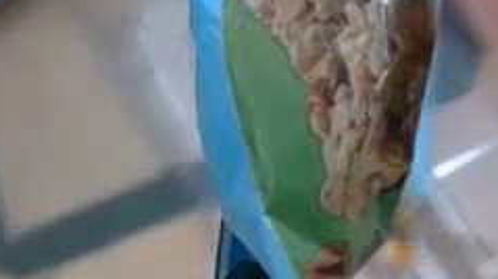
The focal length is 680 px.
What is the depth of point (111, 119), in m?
0.367
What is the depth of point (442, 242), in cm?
32.9
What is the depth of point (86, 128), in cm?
36.8
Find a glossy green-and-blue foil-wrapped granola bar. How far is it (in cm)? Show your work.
Location: (321, 46)
Opposite edges: (191, 38), (431, 71)
Apparent span = √((431 - 191)² + (71 - 38)²) = 242 px
Real span ≈ 3.2 cm
Distance from the camera = focal length · real span / apparent span = 680 · 3.2 / 242 = 9.0 cm
